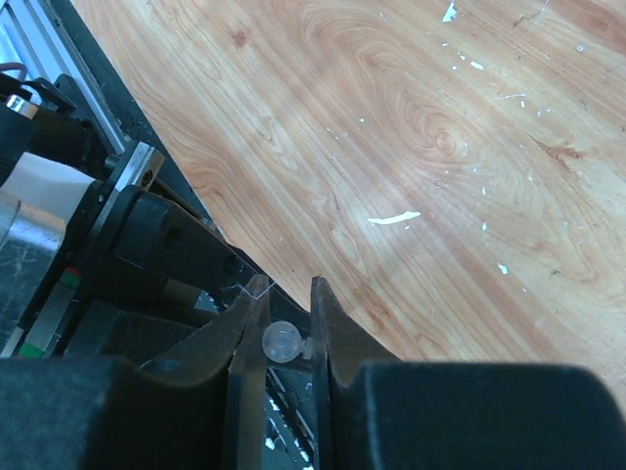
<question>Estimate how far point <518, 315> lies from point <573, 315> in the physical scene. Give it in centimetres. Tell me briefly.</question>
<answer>Point <518, 315> lies at a distance from point <573, 315> of about 2.6 cm.</answer>
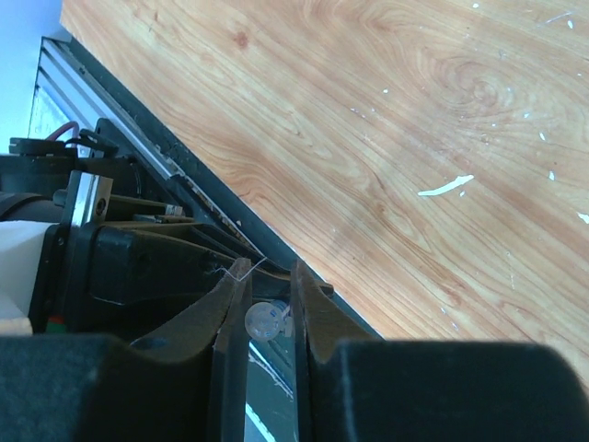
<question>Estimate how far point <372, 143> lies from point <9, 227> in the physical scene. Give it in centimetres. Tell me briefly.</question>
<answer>Point <372, 143> lies at a distance from point <9, 227> of about 21.3 cm.</answer>
